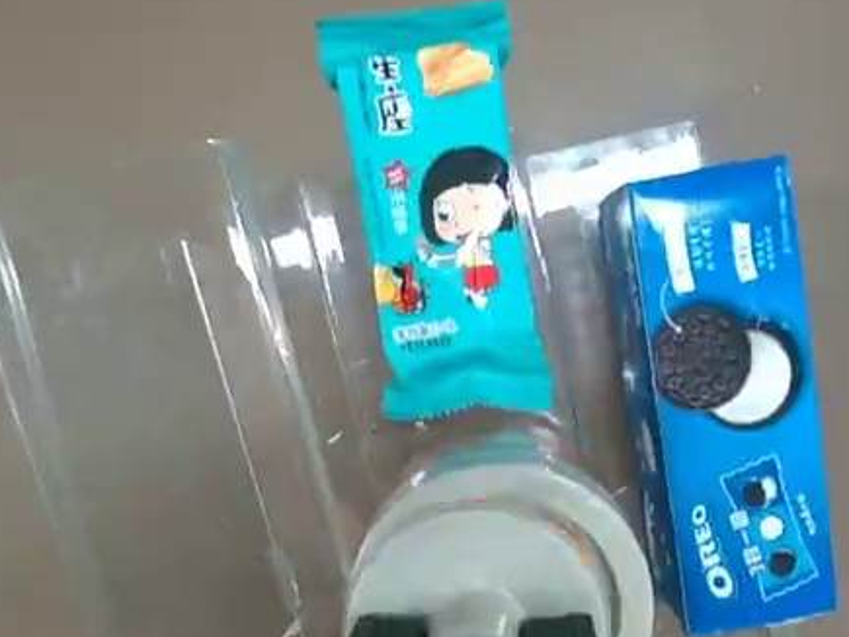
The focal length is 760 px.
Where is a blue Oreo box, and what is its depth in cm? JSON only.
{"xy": [701, 243], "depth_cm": 27.2}
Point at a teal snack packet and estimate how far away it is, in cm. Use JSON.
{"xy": [414, 77], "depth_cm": 22.0}
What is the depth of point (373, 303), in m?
0.350
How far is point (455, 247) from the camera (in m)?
0.225
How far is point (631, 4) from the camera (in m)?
0.340
